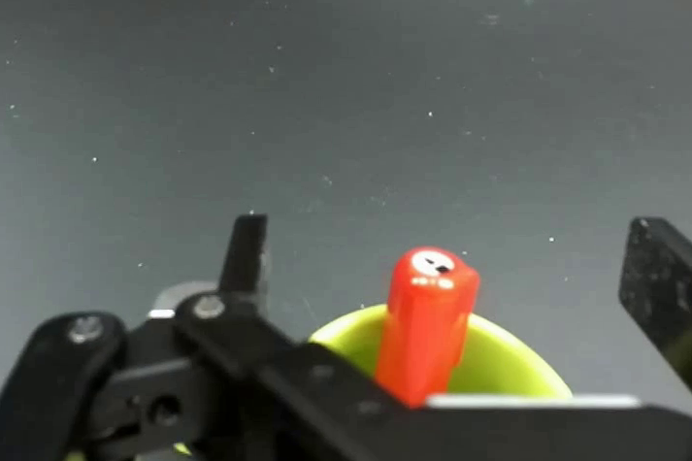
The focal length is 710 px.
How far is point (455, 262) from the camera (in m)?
0.16
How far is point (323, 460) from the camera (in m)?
0.08
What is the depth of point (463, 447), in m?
0.08
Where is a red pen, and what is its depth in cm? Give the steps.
Position in the image: (435, 282)
Edge pixels: (385, 318), (465, 338)
Apparent size = sqrt((465 - 385)^2 + (338 - 318)^2) = 82 px
True size ≈ 1.9 cm
Depth = focal length * true size / apparent size = 710 * 1.9 / 82 = 16.5 cm
